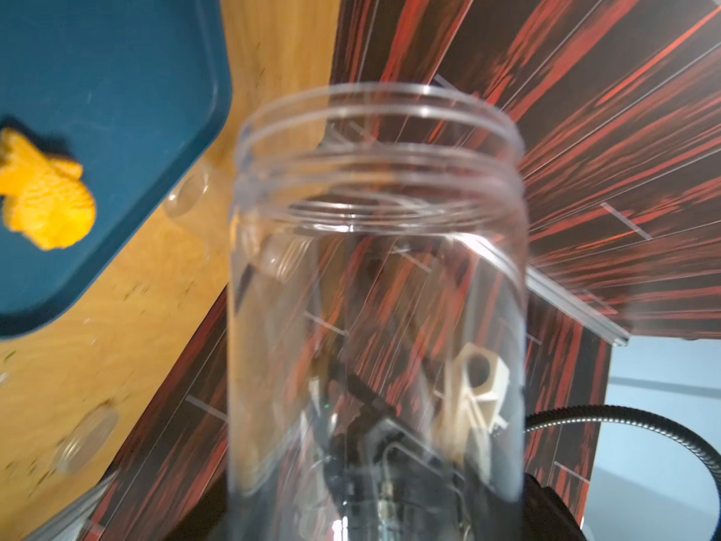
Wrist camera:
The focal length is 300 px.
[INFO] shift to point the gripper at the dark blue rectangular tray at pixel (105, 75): left 141 millimeters, then up 103 millimeters
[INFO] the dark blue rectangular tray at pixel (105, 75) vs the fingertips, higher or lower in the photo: higher
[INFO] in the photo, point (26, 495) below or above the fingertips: below
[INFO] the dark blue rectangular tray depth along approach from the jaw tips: 128 millimeters
